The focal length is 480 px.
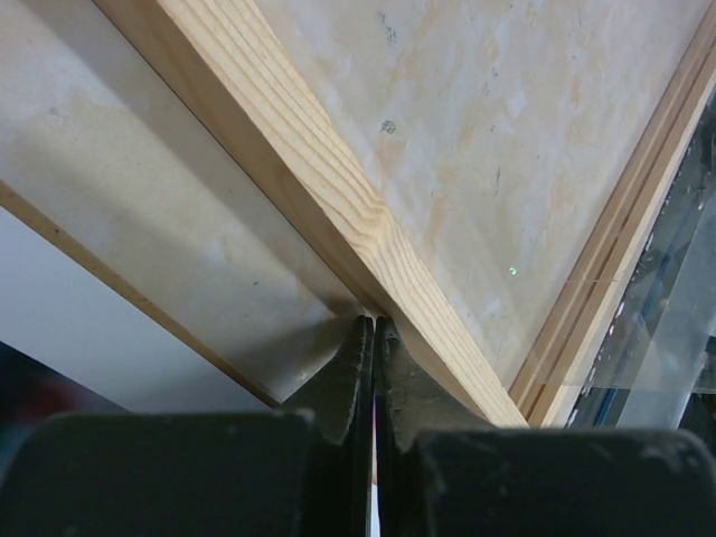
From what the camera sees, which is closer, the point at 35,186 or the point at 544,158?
the point at 35,186

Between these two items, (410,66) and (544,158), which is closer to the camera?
(410,66)

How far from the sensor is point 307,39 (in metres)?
0.12

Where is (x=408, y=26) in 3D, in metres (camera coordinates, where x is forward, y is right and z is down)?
(0.138, 0.015, -0.069)

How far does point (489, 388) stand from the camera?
0.18 metres

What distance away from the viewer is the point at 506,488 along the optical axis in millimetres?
30

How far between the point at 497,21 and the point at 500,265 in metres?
0.10

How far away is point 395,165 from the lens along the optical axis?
148 millimetres

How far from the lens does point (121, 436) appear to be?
3.3 cm

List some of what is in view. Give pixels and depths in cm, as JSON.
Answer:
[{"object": "board", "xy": [116, 190], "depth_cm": 9.3}]

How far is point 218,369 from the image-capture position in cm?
11.4

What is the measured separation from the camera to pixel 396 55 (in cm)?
13.7

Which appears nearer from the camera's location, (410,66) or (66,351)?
(66,351)

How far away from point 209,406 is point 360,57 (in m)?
0.10

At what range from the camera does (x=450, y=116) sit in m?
0.16

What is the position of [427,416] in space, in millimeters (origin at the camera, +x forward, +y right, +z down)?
(77, 11, 24)

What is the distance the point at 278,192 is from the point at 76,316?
0.05 meters

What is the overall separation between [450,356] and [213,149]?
98 mm
